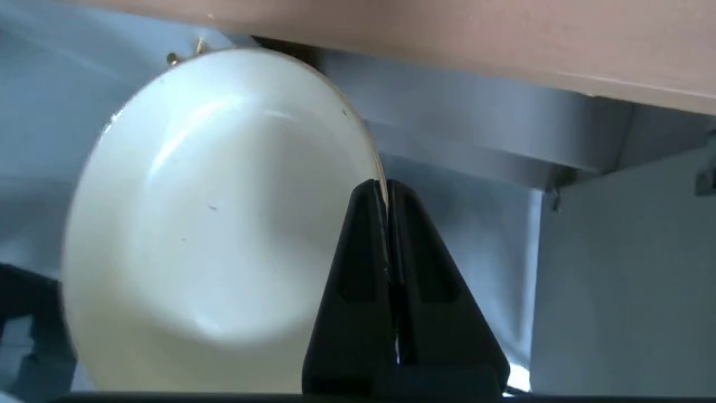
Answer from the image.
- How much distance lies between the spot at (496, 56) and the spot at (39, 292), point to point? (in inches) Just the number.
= 23.3
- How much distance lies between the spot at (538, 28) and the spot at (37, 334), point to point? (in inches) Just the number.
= 24.1
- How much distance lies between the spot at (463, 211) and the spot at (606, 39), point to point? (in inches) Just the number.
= 29.4
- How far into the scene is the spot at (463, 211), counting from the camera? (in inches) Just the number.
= 35.0
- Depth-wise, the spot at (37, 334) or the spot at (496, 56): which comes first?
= spot at (496, 56)
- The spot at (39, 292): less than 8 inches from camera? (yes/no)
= no
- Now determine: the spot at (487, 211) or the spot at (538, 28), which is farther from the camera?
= spot at (487, 211)
